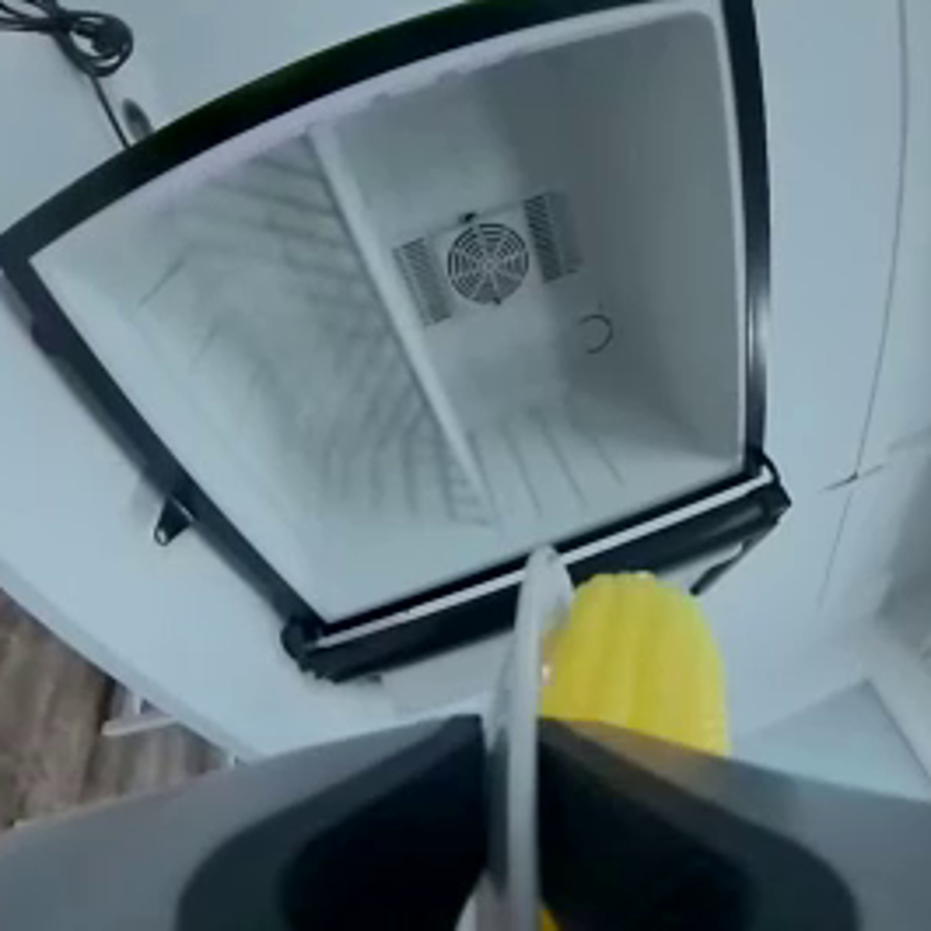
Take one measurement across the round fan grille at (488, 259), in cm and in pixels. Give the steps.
True size ≈ 8.3 cm
Edges: (458, 290), (517, 231)
Size in pixels = √((517 - 458)² + (290 - 231)²) = 83 px
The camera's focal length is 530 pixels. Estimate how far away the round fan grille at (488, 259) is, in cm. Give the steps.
Distance from the camera = focal length · true size / size in pixels = 530 · 8.3 / 83 = 53.0 cm
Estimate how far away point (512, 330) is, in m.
0.561
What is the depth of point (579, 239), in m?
0.511
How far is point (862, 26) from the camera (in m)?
0.786
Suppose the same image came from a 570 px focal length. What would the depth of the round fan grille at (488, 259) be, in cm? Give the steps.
Distance from the camera = focal length · true size / size in pixels = 570 · 8.3 / 83 = 57.0 cm
